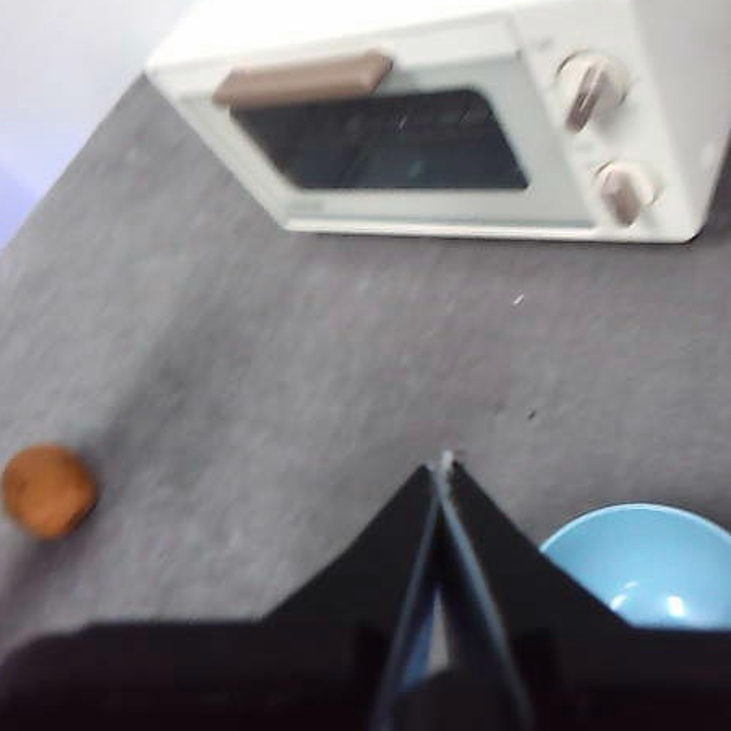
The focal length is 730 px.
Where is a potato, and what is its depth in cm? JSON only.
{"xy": [49, 493], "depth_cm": 54.4}
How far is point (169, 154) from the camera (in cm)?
88.6
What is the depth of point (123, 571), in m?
0.534
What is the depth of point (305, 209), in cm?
61.8
